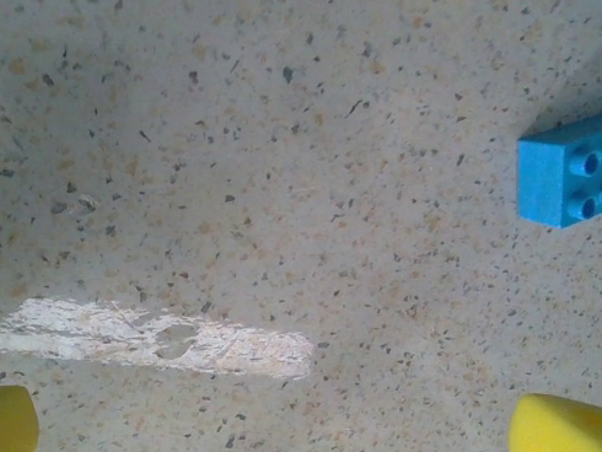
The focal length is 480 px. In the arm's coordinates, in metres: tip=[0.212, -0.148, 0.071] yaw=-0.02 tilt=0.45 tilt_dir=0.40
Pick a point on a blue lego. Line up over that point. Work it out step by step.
Blue lego: at (587, 167)
Spot straight below the gripper: (191, 299)
Offset right in the image: about 0.136 m
Offset up in the image: about 0.036 m
Image right, in the arm's axes = (cos(yaw), sin(yaw)) = (cos(-0.02), sin(-0.02)) = (1.000, -0.020)
Image up, in the arm's axes = (-sin(yaw), cos(yaw)) = (0.020, 1.000)
Move = offset right * image right + offset up * image up = 0.136 * (1.000, -0.020) + 0.036 * (0.020, 1.000) = (0.137, 0.033) m
Target = tip + move = (0.212, -0.148) + (0.137, 0.033) = (0.349, -0.115) m
Length of the move = sqrt(0.137^2 + 0.033^2) = 0.141 m
Already lined up (within 0.02 m)? 0.141 >= 0.02, so no
